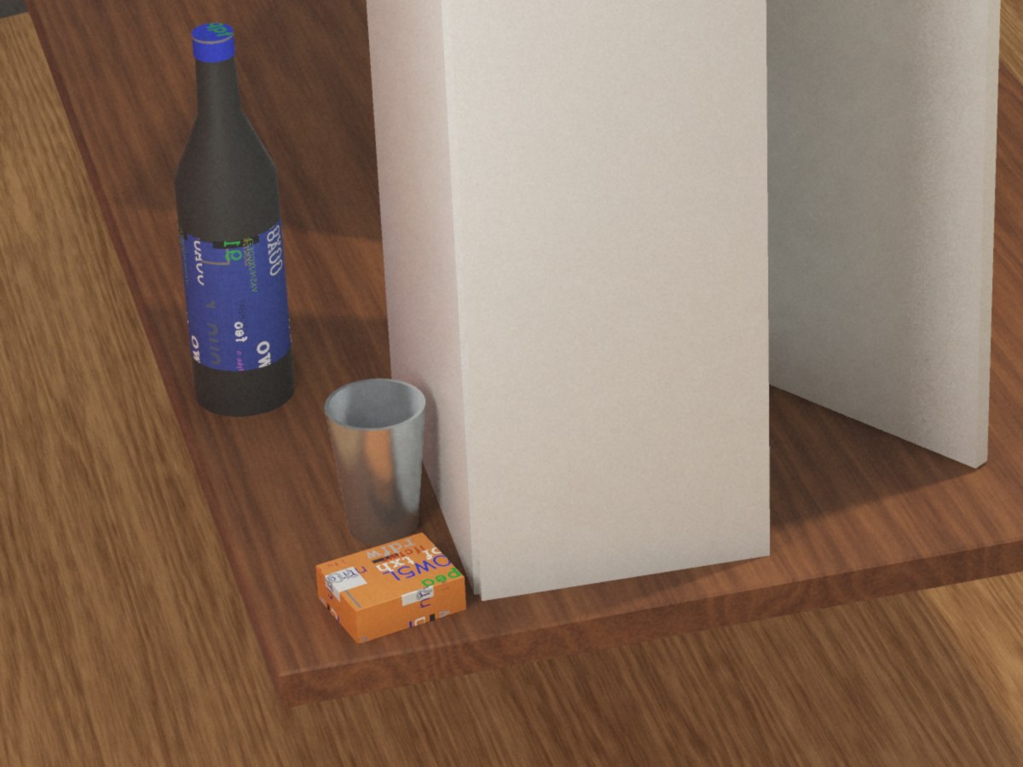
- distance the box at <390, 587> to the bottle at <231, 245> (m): 0.33
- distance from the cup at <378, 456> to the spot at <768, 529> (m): 0.28
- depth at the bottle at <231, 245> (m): 2.71
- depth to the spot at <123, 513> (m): 3.89
